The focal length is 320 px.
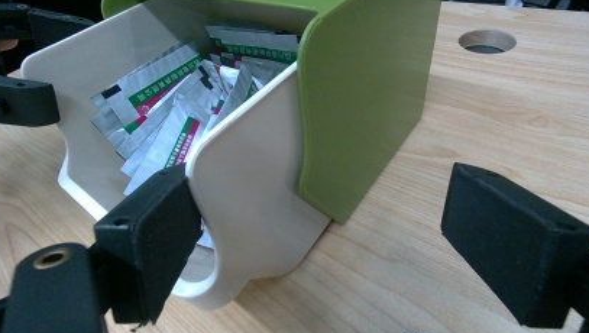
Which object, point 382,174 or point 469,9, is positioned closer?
point 382,174

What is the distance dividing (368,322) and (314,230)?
0.053 m

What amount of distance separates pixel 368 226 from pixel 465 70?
18.9 centimetres

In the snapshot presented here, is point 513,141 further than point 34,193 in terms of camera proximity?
No

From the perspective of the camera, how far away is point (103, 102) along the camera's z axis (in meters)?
0.175

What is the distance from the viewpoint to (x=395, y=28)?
14.9 centimetres

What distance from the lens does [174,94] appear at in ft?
0.624

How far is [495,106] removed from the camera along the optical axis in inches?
9.70

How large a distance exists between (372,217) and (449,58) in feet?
0.652

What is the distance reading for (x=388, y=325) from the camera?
153mm

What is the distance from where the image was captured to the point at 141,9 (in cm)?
17.6

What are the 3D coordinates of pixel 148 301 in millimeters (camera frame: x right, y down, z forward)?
(-31, 28, 65)

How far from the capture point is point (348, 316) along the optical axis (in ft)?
0.521

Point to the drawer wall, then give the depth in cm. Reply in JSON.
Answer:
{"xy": [252, 188], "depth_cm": 9.8}

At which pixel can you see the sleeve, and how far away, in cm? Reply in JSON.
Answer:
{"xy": [368, 86], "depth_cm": 14.8}

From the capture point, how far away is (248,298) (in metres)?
0.172

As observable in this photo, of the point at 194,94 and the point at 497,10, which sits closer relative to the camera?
the point at 194,94

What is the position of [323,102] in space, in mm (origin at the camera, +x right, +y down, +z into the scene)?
(11, -25, 120)

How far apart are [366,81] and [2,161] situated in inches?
14.01
